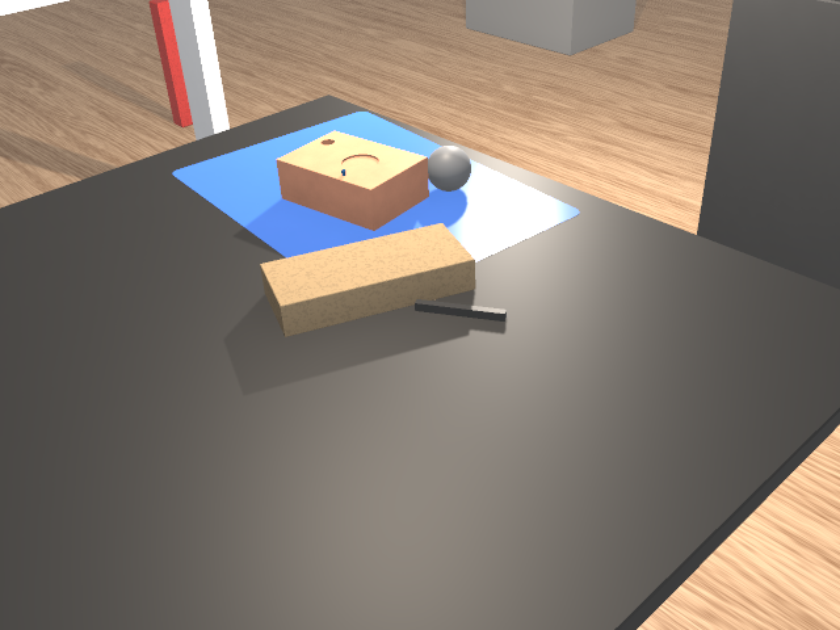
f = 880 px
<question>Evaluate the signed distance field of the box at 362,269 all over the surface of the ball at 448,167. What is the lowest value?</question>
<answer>15.1 cm</answer>
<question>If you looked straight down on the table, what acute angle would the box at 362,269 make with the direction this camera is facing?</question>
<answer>70°</answer>
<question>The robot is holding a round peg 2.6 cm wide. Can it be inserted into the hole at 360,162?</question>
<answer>Yes</answer>
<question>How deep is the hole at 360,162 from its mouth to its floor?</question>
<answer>0.3 cm</answer>
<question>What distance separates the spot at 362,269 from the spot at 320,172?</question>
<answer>24.4 cm</answer>
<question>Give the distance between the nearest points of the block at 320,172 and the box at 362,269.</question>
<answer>9.2 cm</answer>
